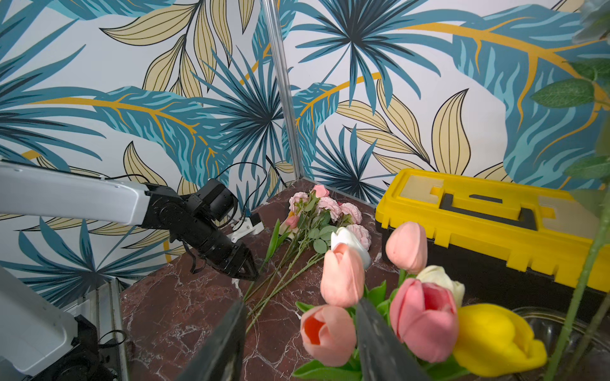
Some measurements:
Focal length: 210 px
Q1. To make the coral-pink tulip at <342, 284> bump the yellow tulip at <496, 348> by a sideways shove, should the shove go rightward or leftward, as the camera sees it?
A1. rightward

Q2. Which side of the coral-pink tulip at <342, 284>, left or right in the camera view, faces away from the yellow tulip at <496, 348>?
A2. left

